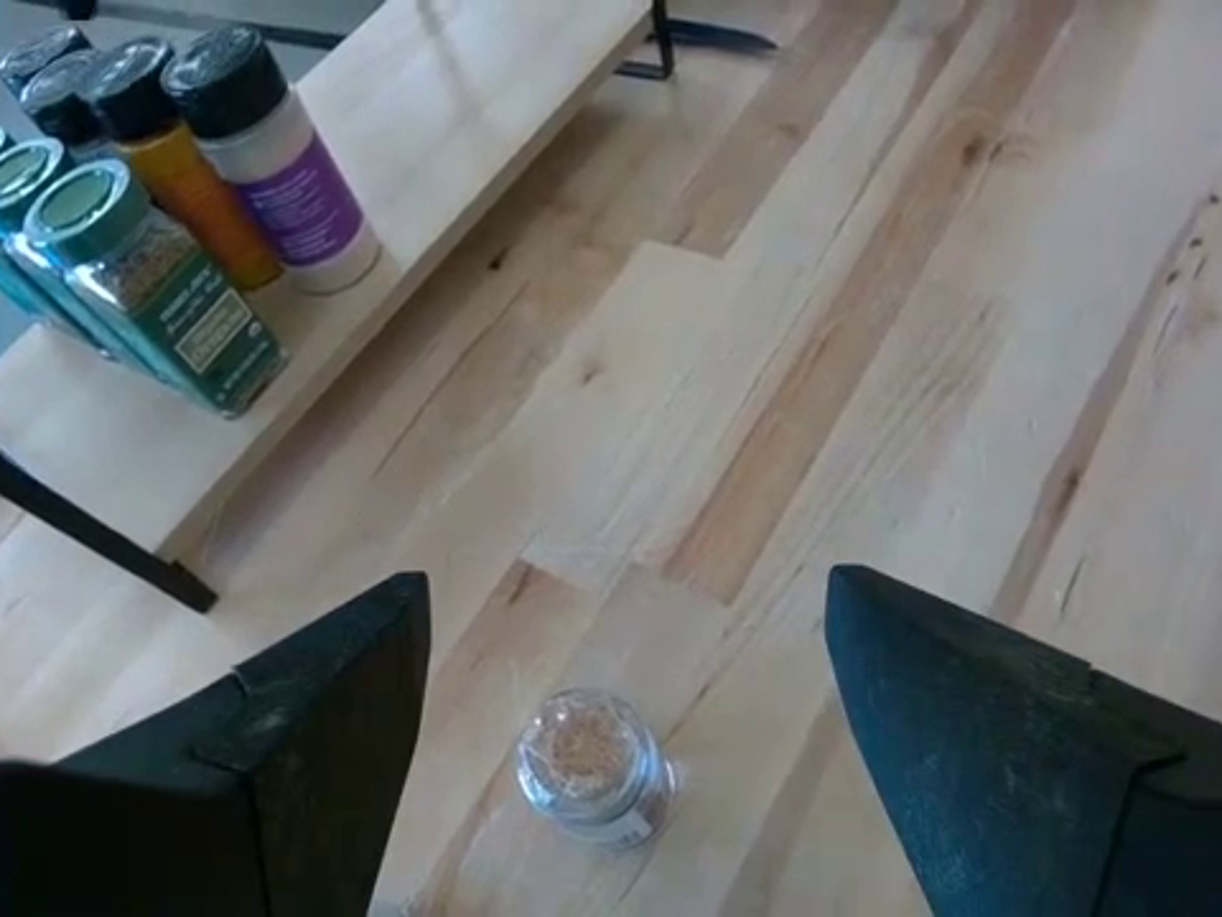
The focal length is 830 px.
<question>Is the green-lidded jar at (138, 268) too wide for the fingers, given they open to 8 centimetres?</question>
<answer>no</answer>
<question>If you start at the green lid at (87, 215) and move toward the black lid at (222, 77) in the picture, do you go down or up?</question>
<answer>up</answer>
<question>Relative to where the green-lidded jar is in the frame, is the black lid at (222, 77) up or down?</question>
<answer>up</answer>
